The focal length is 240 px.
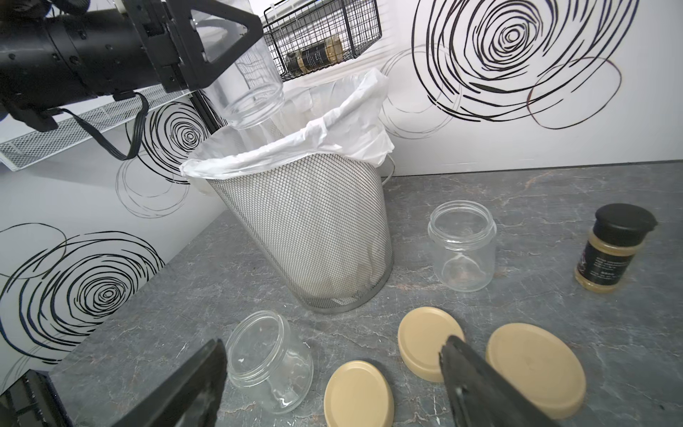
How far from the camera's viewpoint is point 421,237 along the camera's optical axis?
1.530 ft

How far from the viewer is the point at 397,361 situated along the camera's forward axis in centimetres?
31.8

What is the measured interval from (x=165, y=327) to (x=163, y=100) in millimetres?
604

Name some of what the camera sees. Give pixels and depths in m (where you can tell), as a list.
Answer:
- lined mesh bin (306, 229)
- clear jar (243, 85)
- dark-capped spice shaker (609, 251): 0.263 m

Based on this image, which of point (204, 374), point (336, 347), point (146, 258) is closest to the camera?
point (204, 374)

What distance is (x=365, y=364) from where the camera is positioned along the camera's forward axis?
0.307 m

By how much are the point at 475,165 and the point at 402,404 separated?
50.8 centimetres

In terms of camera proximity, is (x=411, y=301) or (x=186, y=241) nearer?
(x=411, y=301)

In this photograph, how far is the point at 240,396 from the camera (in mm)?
355

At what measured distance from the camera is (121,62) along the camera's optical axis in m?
0.202

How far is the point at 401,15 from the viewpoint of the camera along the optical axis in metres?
0.479

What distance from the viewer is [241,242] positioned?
670 millimetres

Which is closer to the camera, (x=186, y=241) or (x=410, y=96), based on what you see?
(x=410, y=96)

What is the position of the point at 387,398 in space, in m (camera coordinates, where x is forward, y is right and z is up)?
(0.275, 0.061, -0.200)

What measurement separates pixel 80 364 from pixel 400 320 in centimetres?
68.4

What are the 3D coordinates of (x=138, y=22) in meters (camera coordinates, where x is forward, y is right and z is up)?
(0.181, -0.149, 0.134)

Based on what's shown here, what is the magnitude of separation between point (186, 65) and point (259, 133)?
0.231m

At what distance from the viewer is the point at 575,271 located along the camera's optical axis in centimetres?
31.7
